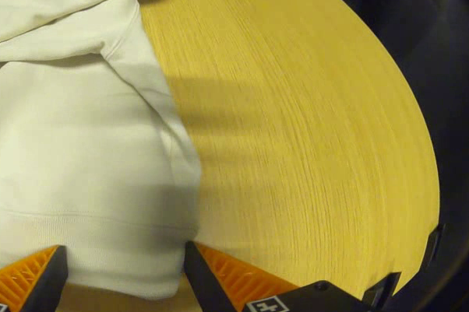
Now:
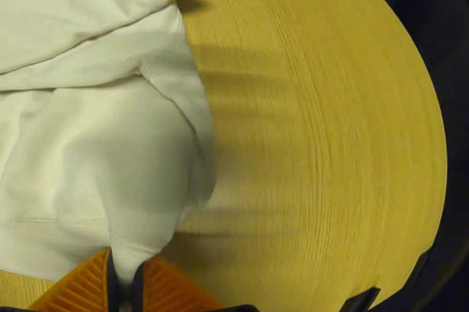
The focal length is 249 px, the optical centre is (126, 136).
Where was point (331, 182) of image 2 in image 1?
[318, 156]
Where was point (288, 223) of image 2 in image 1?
[281, 203]
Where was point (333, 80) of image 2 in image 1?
[299, 60]
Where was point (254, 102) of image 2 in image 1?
[218, 76]
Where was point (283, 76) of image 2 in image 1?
[247, 54]
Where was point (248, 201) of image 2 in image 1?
[228, 179]
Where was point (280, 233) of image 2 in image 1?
[274, 216]
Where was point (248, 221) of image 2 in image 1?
[233, 202]
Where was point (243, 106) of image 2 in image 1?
[207, 80]
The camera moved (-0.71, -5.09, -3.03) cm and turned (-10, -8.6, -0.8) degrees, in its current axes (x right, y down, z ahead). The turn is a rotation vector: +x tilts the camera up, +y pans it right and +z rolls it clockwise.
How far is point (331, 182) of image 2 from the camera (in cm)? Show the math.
Match in image 1: (318, 156)
Lens distortion: too large to triangulate
Estimated depth ≈ 16.1 cm
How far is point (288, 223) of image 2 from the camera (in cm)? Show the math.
Match in image 1: (281, 203)
Lens distortion: too large to triangulate
Estimated depth ≈ 16.1 cm
